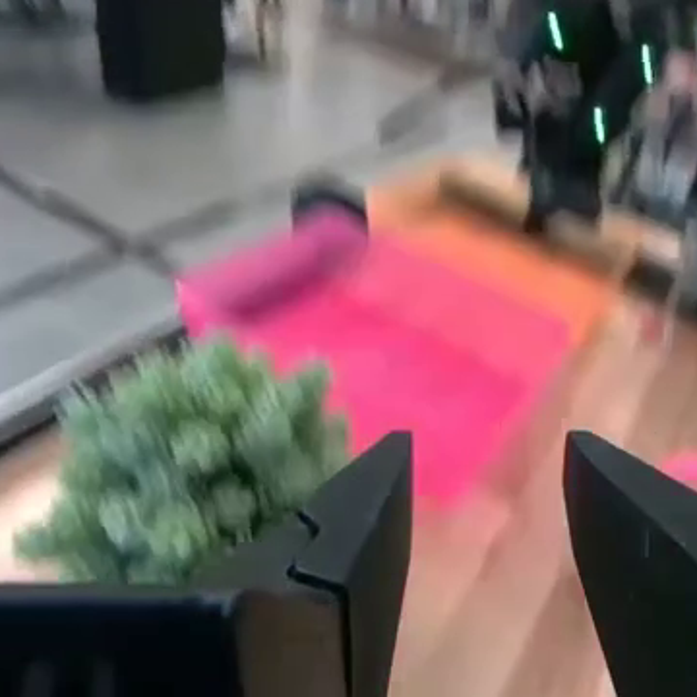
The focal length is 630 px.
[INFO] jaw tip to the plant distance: 17.1cm
